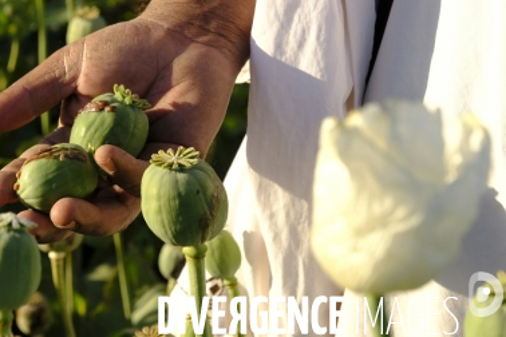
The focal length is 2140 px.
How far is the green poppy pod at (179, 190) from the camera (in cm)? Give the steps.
Edges: (181, 146), (181, 246)
Physical size ≈ 4.0 cm
Apparent size = 246 - 146 = 100 px
Distance from the camera = focal length × physical size / apparent size = 2140 × 4.0 / 100 = 85.6 cm
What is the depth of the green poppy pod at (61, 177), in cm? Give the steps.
Edges: (14, 190), (93, 160)
Physical size ≈ 3.7 cm
Apparent size = √((93 - 14)² + (190 - 160)²) = 85 px
Distance from the camera = focal length × physical size / apparent size = 2140 × 3.7 / 85 = 93.2 cm
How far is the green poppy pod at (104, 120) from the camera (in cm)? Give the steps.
Edges: (72, 126), (149, 126)
Physical size ≈ 3.5 cm
Apparent size = 149 - 72 = 77 px
Distance from the camera = focal length × physical size / apparent size = 2140 × 3.5 / 77 = 97.3 cm
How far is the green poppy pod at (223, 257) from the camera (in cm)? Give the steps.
Edges: (223, 230), (223, 279)
Physical size ≈ 2.3 cm
Apparent size = 279 - 230 = 49 px
Distance from the camera = focal length × physical size / apparent size = 2140 × 2.3 / 49 = 100.4 cm
